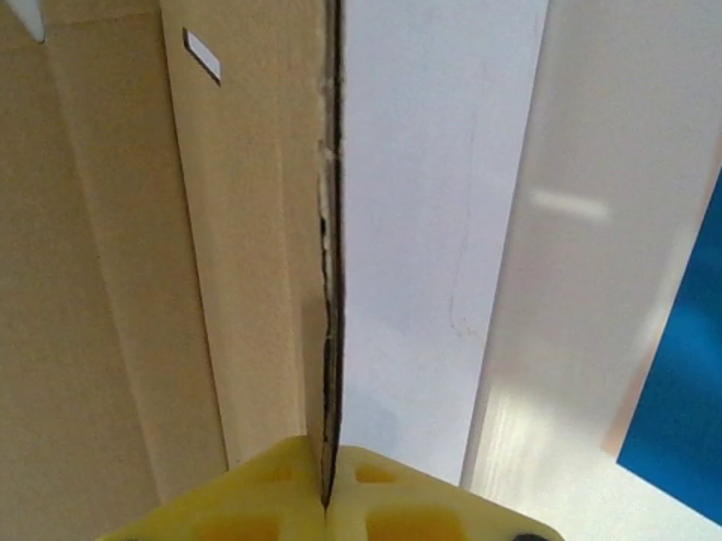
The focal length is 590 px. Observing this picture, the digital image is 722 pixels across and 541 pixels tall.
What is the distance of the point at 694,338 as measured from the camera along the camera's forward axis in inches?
18.16

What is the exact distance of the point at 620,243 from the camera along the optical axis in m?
0.476

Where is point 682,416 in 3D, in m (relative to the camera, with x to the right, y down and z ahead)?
(0.254, 0.116, 0.490)

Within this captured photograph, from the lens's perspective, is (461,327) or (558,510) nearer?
(461,327)

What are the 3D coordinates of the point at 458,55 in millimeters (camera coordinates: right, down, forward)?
(60, -133, 366)

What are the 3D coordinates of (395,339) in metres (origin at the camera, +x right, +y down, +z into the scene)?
(0.025, 0.051, 0.442)

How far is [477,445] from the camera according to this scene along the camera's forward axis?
662 millimetres

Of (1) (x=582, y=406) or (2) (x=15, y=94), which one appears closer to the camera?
(2) (x=15, y=94)

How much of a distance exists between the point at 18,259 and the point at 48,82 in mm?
68

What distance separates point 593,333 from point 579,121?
0.180 meters

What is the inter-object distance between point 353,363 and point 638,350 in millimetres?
244

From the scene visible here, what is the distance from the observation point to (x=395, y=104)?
34.2 centimetres

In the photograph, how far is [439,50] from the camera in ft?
1.152

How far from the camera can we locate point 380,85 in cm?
32.6

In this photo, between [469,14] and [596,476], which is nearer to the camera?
[469,14]

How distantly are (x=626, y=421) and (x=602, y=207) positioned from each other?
190 millimetres

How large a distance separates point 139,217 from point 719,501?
496mm

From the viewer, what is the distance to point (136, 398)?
11.12 inches

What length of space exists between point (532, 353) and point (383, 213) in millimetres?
273

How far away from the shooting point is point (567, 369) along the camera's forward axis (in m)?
0.551

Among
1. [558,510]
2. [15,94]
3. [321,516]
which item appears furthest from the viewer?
[558,510]

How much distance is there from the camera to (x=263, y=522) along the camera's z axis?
0.072 m

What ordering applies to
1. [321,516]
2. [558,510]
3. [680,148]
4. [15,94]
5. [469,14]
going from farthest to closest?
[558,510] > [680,148] > [469,14] > [15,94] > [321,516]
